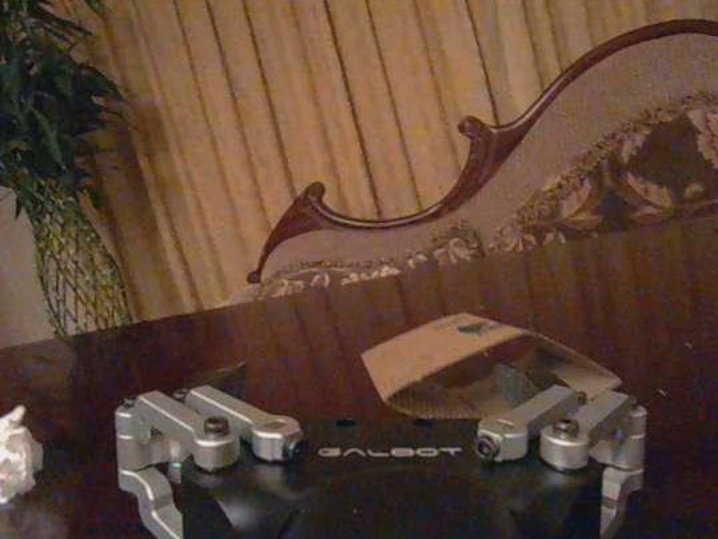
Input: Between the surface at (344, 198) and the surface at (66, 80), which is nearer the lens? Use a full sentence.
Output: For the surface at (66, 80) versus the surface at (344, 198), closer to the camera is the surface at (66, 80).
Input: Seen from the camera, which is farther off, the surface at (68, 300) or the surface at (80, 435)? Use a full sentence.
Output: For the surface at (68, 300) versus the surface at (80, 435), the deeper object is the surface at (68, 300).
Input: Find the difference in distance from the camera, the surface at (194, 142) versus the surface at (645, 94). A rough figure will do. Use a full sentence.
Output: The surface at (194, 142) is farther from the camera than the surface at (645, 94) by 102cm.
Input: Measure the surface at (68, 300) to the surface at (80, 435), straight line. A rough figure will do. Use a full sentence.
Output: A straight line from the surface at (68, 300) to the surface at (80, 435) would be 191cm long.
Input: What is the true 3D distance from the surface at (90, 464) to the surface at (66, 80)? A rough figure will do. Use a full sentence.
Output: Between the surface at (90, 464) and the surface at (66, 80), the distance is 190cm.
